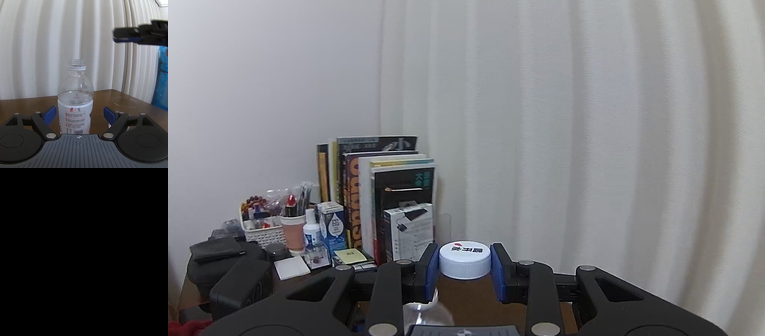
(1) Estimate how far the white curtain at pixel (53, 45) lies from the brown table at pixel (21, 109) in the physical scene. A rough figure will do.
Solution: 35 centimetres
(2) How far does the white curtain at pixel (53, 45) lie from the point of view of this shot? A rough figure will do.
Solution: 46 centimetres
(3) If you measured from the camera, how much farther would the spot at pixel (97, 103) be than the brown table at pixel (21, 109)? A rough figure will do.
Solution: 12 centimetres
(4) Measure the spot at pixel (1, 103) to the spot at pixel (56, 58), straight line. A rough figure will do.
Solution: 36 centimetres
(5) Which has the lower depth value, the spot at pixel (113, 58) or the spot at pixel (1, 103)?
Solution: The spot at pixel (1, 103)
